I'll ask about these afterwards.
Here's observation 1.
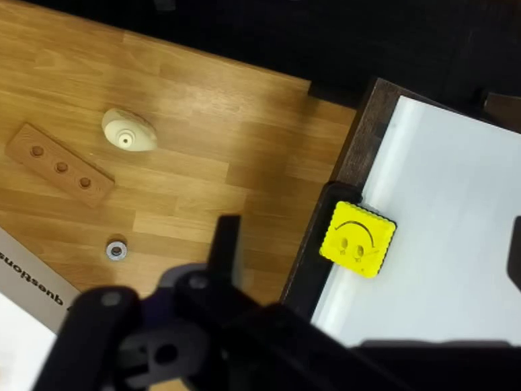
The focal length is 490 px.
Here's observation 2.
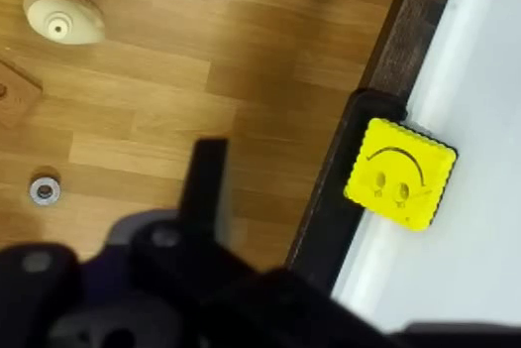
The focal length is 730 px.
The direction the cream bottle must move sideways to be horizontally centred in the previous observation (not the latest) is right.
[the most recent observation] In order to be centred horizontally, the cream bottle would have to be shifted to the right.
